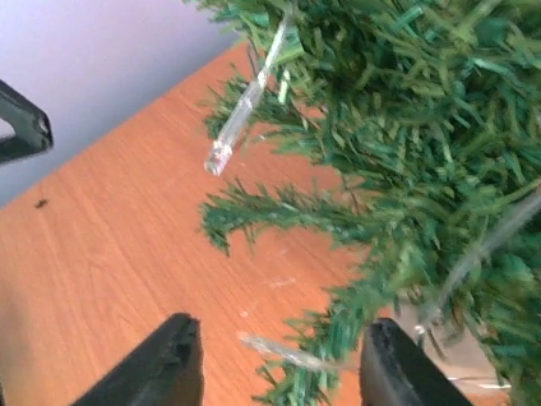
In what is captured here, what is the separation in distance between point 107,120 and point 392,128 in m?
0.62

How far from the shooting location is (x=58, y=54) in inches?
25.20

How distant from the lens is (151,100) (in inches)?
29.35

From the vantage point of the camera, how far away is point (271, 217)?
0.28 metres

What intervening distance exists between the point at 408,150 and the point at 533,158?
0.148 feet

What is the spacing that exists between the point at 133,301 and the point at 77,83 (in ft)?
1.14

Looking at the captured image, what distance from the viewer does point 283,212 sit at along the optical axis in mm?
272

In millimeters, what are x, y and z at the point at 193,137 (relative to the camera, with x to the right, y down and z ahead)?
(-93, -80, 600)

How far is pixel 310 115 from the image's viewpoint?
0.24m

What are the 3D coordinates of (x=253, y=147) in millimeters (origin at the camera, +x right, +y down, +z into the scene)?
(-19, -62, 551)

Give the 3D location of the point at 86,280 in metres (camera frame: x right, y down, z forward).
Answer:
(-0.187, 0.078, 0.516)

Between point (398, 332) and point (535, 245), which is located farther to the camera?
point (535, 245)

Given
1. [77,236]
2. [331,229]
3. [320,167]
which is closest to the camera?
[331,229]

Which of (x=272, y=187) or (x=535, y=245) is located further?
(x=272, y=187)

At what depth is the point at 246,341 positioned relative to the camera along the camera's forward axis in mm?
391

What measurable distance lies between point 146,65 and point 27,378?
1.426 feet

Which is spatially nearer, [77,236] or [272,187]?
[272,187]

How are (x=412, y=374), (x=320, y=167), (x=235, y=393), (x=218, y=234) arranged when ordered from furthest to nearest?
1. (x=320, y=167)
2. (x=235, y=393)
3. (x=218, y=234)
4. (x=412, y=374)

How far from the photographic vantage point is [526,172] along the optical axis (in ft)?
0.60

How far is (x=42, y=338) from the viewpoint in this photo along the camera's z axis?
0.49 meters

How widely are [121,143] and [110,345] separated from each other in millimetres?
284

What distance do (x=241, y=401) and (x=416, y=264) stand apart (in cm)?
29.3

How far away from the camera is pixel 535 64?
0.10m
